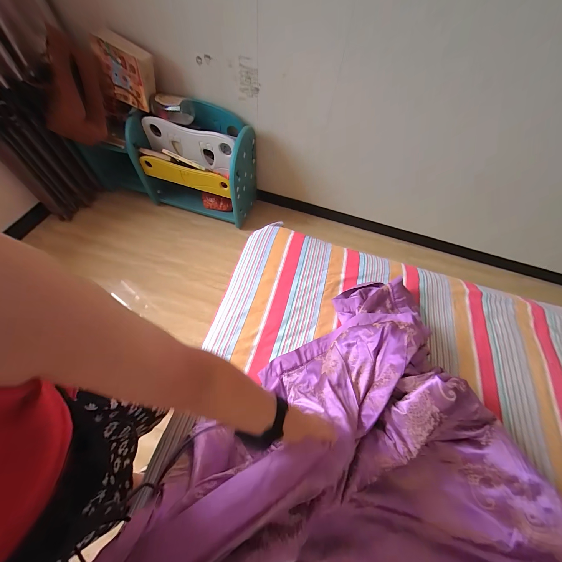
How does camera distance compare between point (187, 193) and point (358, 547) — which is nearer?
point (358, 547)

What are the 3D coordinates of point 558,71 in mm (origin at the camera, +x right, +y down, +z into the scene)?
(1191, -899, 1013)

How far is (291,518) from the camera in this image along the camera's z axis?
0.43 metres

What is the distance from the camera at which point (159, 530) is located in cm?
30.7

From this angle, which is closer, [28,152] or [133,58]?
[133,58]

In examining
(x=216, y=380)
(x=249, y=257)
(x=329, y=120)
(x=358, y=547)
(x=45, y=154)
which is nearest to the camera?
(x=216, y=380)

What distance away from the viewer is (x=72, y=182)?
165.1 centimetres

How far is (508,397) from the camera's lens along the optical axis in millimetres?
837

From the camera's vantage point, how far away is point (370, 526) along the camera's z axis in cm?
63.5

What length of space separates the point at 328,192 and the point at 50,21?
1604 millimetres

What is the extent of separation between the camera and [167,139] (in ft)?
4.57

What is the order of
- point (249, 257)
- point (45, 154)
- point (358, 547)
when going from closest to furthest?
1. point (358, 547)
2. point (249, 257)
3. point (45, 154)

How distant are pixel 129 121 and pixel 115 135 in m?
0.14

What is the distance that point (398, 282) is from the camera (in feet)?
3.02

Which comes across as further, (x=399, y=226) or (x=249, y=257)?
(x=399, y=226)

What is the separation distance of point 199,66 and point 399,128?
1.05 metres

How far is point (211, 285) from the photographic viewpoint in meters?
1.47

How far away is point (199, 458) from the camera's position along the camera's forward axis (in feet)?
1.64

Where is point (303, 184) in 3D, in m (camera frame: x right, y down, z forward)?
(0.154, -0.673, 1.648)

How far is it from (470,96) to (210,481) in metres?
1.69

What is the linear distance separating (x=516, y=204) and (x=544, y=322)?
32.85 inches

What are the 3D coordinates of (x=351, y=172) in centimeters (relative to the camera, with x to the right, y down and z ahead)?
(43.5, -66.7, 145.3)

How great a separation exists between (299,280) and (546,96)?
1.42 meters
